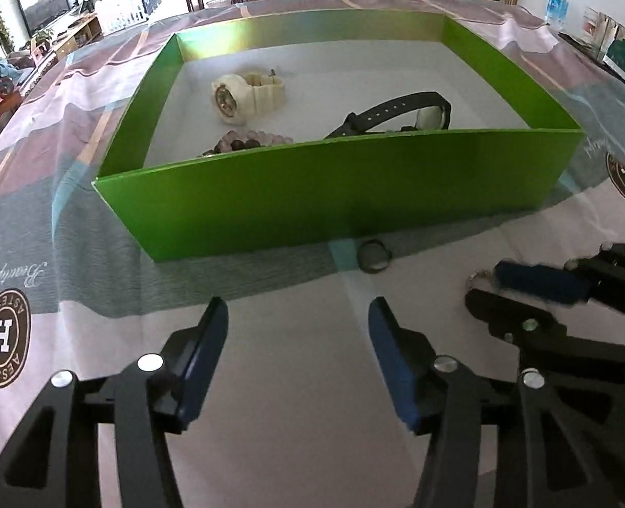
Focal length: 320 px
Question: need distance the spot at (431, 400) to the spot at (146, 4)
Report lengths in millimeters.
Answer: 4981

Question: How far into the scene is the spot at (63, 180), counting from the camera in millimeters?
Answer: 193

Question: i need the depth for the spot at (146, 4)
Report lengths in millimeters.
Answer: 2856

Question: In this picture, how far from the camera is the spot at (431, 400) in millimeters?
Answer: 70

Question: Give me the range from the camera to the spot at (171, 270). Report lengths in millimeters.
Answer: 174

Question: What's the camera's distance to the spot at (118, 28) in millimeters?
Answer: 2914

